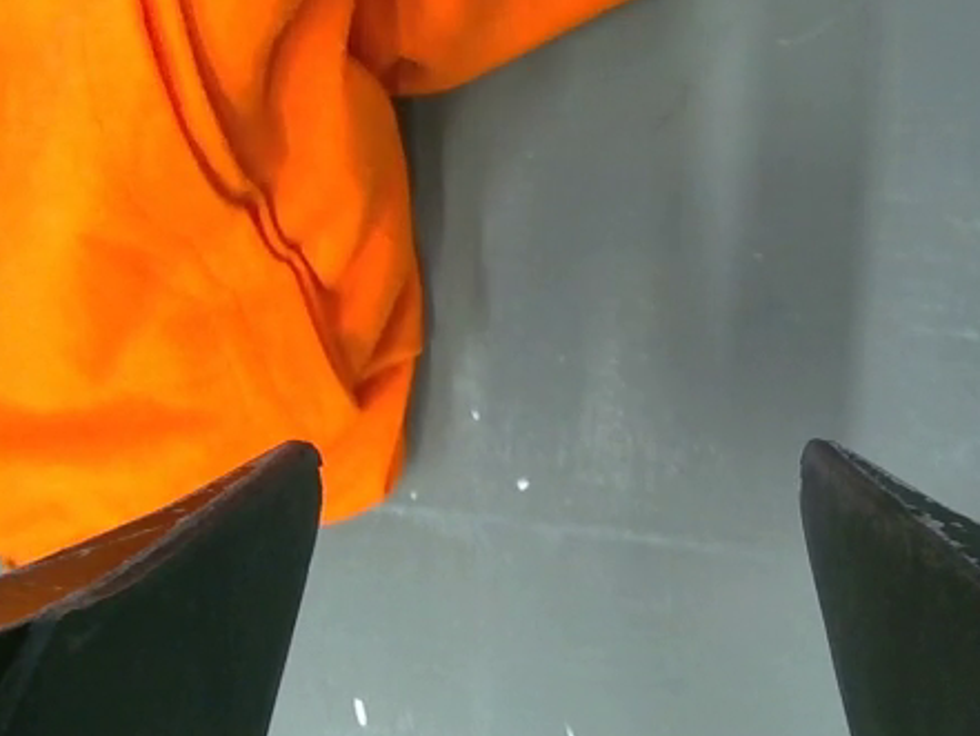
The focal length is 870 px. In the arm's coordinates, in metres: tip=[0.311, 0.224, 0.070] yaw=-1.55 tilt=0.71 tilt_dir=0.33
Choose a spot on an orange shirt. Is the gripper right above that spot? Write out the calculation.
Orange shirt: at (167, 5)
Where the gripper would land: (623, 382)
Error right in the picture ≈ -0.056 m
Error up in the picture ≈ 0.072 m
Picture right, in the arm's axes = (cos(yaw), sin(yaw)) = (cos(-1.55), sin(-1.55)) = (0.021, -1.000)
Picture up, in the arm's axes = (-sin(yaw), cos(yaw)) = (1.000, 0.021)
Move = error right × picture right + error up × picture up = -0.056 × (0.021, -1.000) + 0.072 × (1.000, 0.021) = (0.071, 0.058) m
Target = tip + move = (0.311, 0.224) + (0.071, 0.058) = (0.382, 0.282) m
Distance to move = √(0.071² + 0.058²) = 0.092 m
Lined up (within 0.02 m)? 0.092 ≥ 0.02, so no
